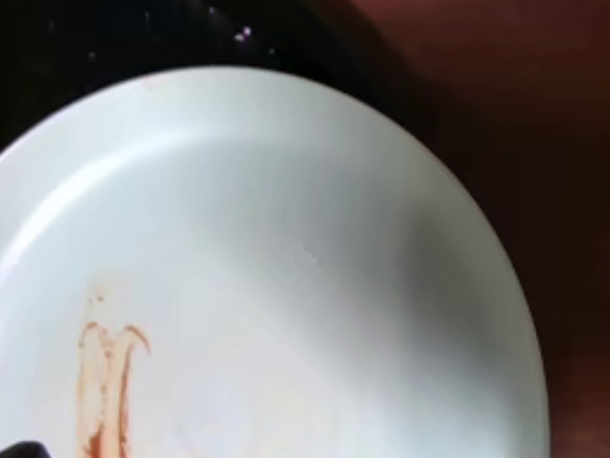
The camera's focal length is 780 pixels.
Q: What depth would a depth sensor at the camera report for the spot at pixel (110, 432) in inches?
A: Looks like 8.8 inches.
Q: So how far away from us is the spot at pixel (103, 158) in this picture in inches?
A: The camera is 9.0 inches from the spot at pixel (103, 158).
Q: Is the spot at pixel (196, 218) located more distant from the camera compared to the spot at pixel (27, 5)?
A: no
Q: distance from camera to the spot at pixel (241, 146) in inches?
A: Looks like 8.7 inches.
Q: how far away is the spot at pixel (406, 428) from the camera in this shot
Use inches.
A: Maybe 7.9 inches.
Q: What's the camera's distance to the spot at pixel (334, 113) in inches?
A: The camera is 7.9 inches from the spot at pixel (334, 113).
